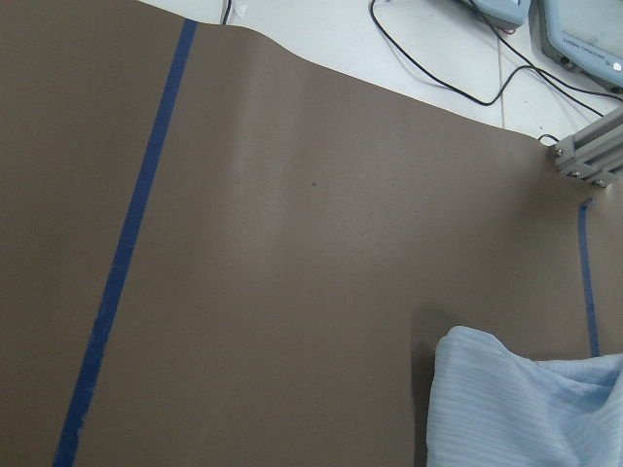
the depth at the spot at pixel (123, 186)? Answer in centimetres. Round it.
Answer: about 30 centimetres
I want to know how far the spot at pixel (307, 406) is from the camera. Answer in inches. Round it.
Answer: about 12 inches
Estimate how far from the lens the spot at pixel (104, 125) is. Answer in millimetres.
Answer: about 312 millimetres
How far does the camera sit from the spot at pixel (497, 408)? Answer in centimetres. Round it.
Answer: about 33 centimetres
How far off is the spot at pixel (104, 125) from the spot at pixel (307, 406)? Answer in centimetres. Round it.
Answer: about 23 centimetres
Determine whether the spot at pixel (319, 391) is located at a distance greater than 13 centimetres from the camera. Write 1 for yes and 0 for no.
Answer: 1
